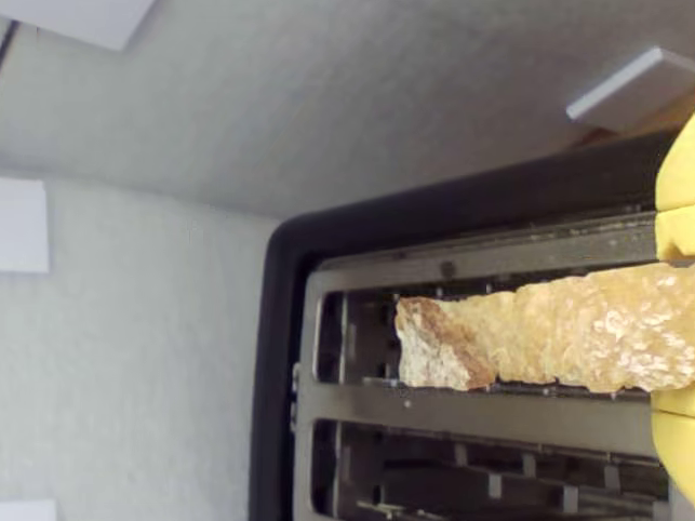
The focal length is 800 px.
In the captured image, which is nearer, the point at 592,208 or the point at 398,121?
the point at 592,208

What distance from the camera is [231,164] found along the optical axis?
621 millimetres

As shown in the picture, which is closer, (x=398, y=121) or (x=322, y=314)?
(x=322, y=314)

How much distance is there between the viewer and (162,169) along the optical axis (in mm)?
602

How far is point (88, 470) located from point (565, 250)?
332mm

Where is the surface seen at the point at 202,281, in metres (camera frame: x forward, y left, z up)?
(0.625, 0.113, -0.016)

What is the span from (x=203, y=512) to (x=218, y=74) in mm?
302

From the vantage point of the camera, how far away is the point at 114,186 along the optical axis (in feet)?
1.989

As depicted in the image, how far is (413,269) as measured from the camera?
16.97 inches

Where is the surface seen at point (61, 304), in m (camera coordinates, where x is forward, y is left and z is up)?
(0.539, 0.200, -0.030)

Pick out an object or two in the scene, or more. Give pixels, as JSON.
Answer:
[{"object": "bread", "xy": [632, 329]}, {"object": "silver top plate", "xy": [482, 406]}]

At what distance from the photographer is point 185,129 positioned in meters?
0.569

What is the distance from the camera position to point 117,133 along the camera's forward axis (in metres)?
0.556

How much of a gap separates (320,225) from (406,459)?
0.517ft

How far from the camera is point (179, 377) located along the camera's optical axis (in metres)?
0.578

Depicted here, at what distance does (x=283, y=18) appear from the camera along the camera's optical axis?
50.1 centimetres

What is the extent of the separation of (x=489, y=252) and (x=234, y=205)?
12.66 inches

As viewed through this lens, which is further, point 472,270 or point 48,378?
point 48,378
